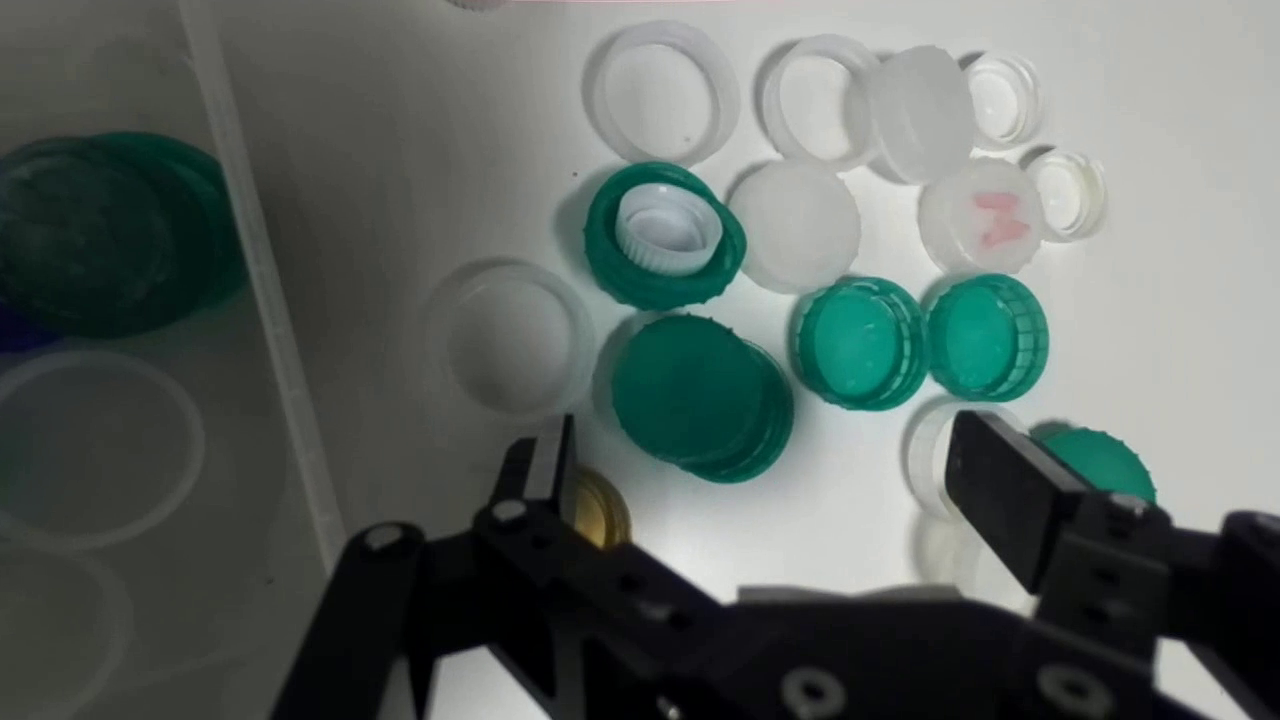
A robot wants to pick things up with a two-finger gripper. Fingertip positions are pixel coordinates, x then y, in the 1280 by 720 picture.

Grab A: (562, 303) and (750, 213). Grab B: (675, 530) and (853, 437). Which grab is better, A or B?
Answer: A

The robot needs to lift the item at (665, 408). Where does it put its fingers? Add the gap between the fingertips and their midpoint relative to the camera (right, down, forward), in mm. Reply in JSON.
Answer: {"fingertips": [[516, 295], [789, 247]], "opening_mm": 80, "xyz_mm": [9, -24, 188]}

